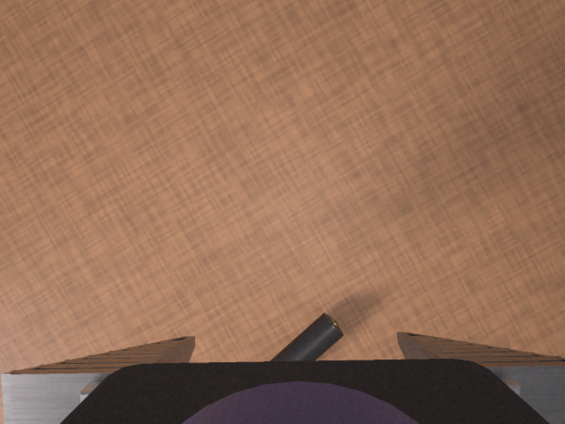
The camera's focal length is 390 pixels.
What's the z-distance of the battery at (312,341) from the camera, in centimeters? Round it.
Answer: It's roughly 19 cm from the lens.
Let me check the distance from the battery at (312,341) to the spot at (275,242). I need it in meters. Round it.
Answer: Straight line: 0.05 m.
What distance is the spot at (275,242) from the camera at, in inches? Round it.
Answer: The spot at (275,242) sits about 8 in away.
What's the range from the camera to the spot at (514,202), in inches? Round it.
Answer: I'd say 8 in.
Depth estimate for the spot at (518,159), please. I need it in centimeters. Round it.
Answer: 19 cm from the camera.
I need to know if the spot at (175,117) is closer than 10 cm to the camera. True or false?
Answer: False.
